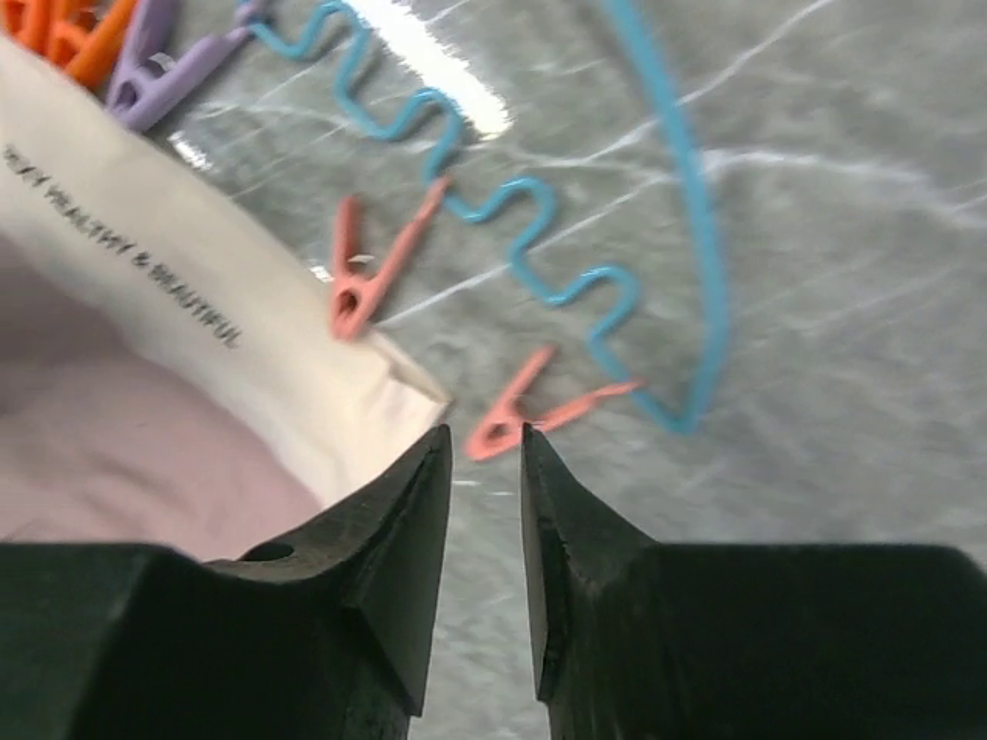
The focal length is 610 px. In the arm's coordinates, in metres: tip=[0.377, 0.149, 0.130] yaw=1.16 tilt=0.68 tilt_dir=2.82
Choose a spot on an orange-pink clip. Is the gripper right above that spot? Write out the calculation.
Orange-pink clip: pixel (495, 435)
Where the gripper would land: (516, 356)
Offset right in the picture ≈ -0.008 m
Offset up in the picture ≈ -0.033 m
Picture right, in the arm's axes = (cos(yaw), sin(yaw)) = (cos(1.16), sin(1.16)) = (0.399, 0.917)
Picture up, in the arm's axes = (-sin(yaw), cos(yaw)) = (-0.917, 0.399)
Move = offset right * picture right + offset up * picture up = -0.008 * (0.399, 0.917) + (-0.033) * (-0.917, 0.399) = (0.027, -0.021) m
Target = tip + move = (0.377, 0.149) + (0.027, -0.021) = (0.404, 0.128) m
Distance to move = sqrt(0.027^2 + (-0.021)^2) = 0.034 m
Lined up (within 0.02 m)? 0.034 >= 0.02, so no
